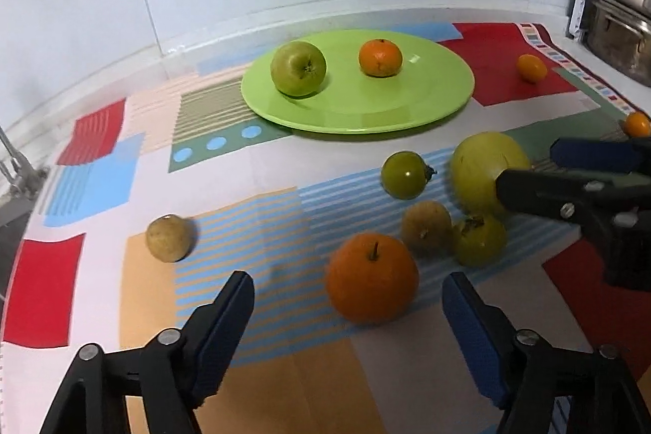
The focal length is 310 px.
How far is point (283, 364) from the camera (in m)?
0.12
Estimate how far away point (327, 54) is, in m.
0.32
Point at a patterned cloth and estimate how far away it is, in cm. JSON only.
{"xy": [276, 381], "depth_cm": 11.7}
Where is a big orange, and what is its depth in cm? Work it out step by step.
Location: (371, 277)
Edges: (326, 291), (416, 265)
Span in pixels = sqrt((416 - 326)^2 + (291 - 265)^2) = 94 px
Real span: about 3.9 cm
Distance from the camera = focal length * real span / span in pixels = 310 * 3.9 / 94 = 12.9 cm
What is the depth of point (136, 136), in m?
0.26
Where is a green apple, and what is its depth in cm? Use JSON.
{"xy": [298, 68], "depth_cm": 23.7}
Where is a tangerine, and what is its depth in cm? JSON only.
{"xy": [380, 56], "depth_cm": 26.6}
